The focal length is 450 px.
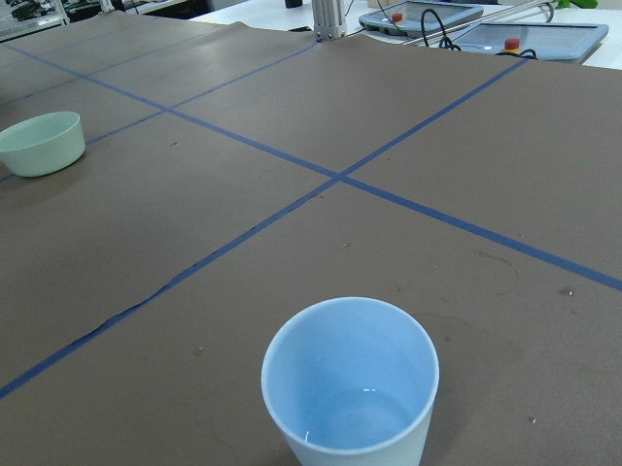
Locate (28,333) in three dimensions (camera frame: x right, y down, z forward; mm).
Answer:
(-229, 83, 363)

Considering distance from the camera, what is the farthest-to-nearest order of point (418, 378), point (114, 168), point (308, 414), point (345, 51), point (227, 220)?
1. point (345, 51)
2. point (114, 168)
3. point (227, 220)
4. point (308, 414)
5. point (418, 378)

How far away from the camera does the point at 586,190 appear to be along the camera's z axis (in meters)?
0.39

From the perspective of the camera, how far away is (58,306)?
1.260 feet

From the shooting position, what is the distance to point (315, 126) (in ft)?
1.94

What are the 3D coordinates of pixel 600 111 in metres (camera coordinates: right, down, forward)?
(0.324, -0.135, 0.501)

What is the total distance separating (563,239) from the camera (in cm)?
34.9

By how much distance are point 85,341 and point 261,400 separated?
16.0 centimetres

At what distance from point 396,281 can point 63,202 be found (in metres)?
0.42

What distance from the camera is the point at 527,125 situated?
50.2cm

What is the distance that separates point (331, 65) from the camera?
78.0 cm

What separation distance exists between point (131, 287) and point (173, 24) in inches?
45.25

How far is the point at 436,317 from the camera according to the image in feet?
1.01

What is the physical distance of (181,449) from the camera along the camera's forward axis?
0.862 feet

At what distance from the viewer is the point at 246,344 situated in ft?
1.04

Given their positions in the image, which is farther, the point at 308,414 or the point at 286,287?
the point at 286,287

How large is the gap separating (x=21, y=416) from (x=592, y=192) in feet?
1.56

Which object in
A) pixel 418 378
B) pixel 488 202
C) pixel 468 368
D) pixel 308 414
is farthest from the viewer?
pixel 488 202

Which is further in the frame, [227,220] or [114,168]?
[114,168]

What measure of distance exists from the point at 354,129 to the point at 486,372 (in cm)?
36.7

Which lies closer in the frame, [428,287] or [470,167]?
[428,287]

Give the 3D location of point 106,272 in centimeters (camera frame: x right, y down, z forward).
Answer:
(-18.8, 3.8, 41.2)

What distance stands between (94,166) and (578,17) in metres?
1.14
